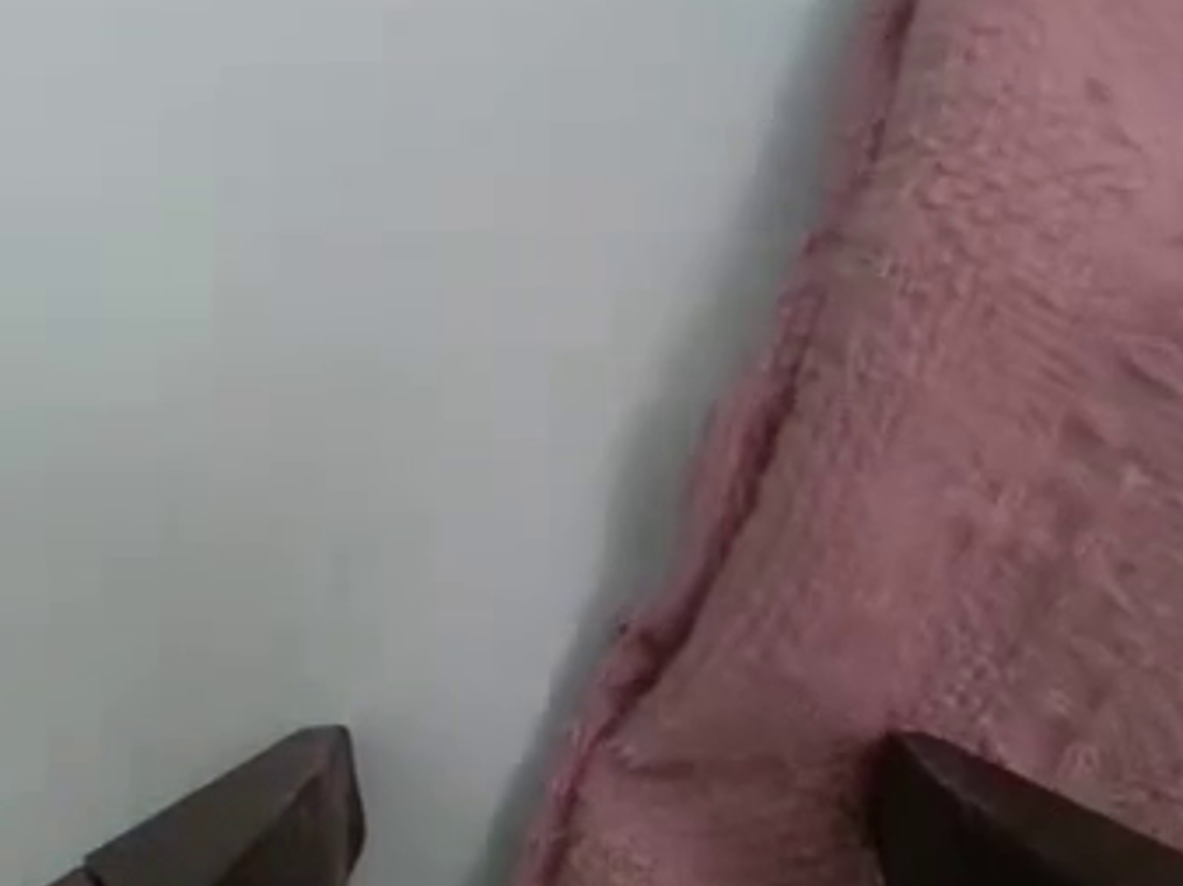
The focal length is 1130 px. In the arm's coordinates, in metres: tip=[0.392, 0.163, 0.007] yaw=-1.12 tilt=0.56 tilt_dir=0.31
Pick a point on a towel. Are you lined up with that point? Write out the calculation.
Towel: pixel (1149, 495)
Going straight down, the gripper lands at: (620, 777)
Error right in the picture ≈ 0.051 m
Error up in the picture ≈ 0.027 m
Picture right, in the arm's axes = (cos(yaw), sin(yaw)) = (cos(-1.12), sin(-1.12)) = (0.436, -0.900)
Picture up, in the arm's axes = (-sin(yaw), cos(yaw)) = (0.900, 0.436)
Move = error right * picture right + error up * picture up = 0.051 * (0.436, -0.900) + 0.027 * (0.900, 0.436) = (0.047, -0.034) m
Target = tip + move = (0.392, 0.163) + (0.047, -0.034) = (0.439, 0.129) m
Distance to move = sqrt(0.047^2 + (-0.034)^2) = 0.058 m
Lined up (within 0.02 m)? 0.058 >= 0.02, so no
